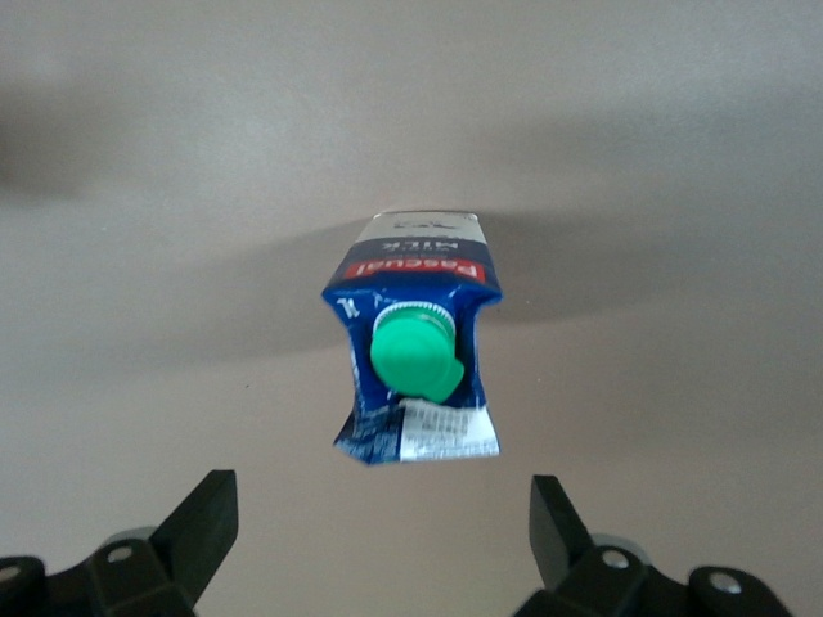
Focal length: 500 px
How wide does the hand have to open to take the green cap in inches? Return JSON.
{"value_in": 1.2}
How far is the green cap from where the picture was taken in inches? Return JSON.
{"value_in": 7.1}
